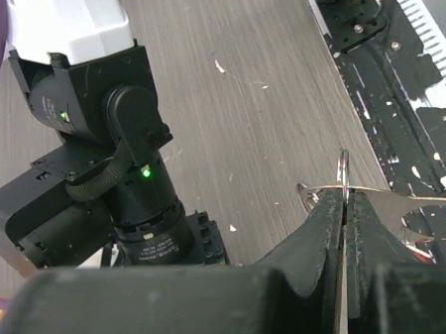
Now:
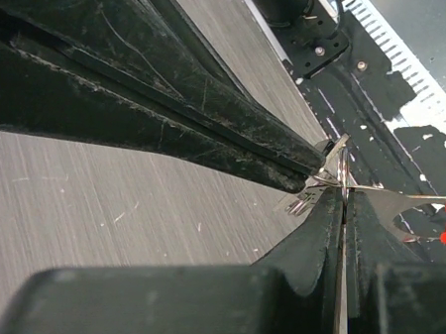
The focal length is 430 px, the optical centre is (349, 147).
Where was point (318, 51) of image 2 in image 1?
[357, 28]
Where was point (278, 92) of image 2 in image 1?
[316, 63]
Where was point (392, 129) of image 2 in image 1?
[415, 108]
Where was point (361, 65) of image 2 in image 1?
[394, 45]
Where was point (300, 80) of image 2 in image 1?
[337, 54]
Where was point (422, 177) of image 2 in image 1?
[436, 156]
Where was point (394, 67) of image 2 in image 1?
[426, 50]
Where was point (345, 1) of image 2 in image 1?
out of view
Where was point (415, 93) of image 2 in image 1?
[442, 77]
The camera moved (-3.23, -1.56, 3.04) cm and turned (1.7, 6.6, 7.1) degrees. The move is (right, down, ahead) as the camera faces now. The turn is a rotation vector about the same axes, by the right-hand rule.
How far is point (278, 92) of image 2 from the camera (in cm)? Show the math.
In image 1: (316, 63)
Lens distortion: small
Corrected for the turn = (316, 63) rotated by (-1.7, -6.6, -7.1) degrees = (256, 83)
Parallax in x = 256 - 278 = -22 px
Pixels from centre = 256 - 349 = -93 px
Depth = (focal length * move right - pixels from centre * move ahead) / parallax = (430 * (-3.23) - (-93) * 3.04) / (-22) = (-1388.9 - (-282.72)) / (-22) = -1106.18 / (-22) = 50.3 cm
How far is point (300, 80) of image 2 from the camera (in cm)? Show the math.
In image 1: (337, 54)
Lens distortion: small
Corrected for the turn = (337, 54) rotated by (-1.7, -6.6, -7.1) degrees = (277, 72)
Parallax in x = 277 - 300 = -23 px
Pixels from centre = 277 - 349 = -72 px
Depth = (focal length * move right - pixels from centre * move ahead) / parallax = (430 * (-3.23) - (-72) * 3.04) / (-23) = (-1388.9 - (-218.88)) / (-23) = -1170.02 / (-23) = 50.9 cm
